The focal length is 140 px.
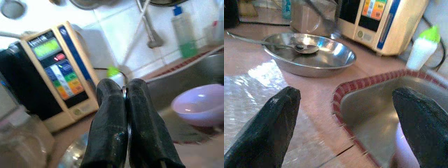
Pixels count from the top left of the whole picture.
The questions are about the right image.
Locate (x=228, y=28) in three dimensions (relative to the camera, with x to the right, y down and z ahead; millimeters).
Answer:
(-275, -135, 355)

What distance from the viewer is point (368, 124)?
0.361m

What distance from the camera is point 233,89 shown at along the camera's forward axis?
179 millimetres

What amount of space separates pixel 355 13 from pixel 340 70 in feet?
0.872

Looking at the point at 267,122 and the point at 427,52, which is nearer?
the point at 267,122

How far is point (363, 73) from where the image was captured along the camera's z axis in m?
0.306

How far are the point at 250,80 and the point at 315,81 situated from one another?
0.096 m

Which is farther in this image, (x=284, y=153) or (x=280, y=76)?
(x=280, y=76)

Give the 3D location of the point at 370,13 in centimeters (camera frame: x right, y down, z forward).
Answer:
(9.4, -19.0, 38.8)

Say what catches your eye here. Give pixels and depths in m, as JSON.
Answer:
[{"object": "steel bowl", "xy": [311, 57], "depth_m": 0.316}, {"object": "spoon", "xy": [299, 46], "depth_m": 0.324}]

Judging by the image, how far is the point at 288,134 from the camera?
0.252ft

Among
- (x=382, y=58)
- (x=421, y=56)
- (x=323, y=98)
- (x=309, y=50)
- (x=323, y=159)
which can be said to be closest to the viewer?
(x=323, y=159)

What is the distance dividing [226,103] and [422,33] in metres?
0.431

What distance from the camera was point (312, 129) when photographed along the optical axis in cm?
15.5

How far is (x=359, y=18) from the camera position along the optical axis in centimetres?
41.6

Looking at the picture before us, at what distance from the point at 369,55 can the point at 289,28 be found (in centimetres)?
29.4

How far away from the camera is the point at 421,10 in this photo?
0.384 m

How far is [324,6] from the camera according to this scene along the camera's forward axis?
15.49 inches
